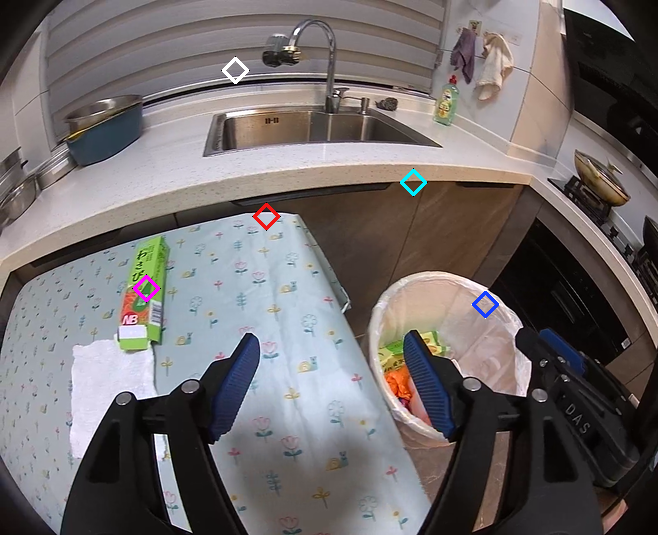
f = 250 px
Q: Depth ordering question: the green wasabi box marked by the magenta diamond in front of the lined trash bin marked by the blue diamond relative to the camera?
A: yes
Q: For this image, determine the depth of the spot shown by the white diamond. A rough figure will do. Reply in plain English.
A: Roughly 0.64 m from the viewpoint.
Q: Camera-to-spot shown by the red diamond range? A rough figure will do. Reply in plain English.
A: The camera is 0.39 m from the spot shown by the red diamond.
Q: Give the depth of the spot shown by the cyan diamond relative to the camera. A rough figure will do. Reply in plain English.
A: Its depth is about 0.50 m.
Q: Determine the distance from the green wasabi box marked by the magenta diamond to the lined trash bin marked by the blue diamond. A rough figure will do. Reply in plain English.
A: Around 0.48 m, point to point.
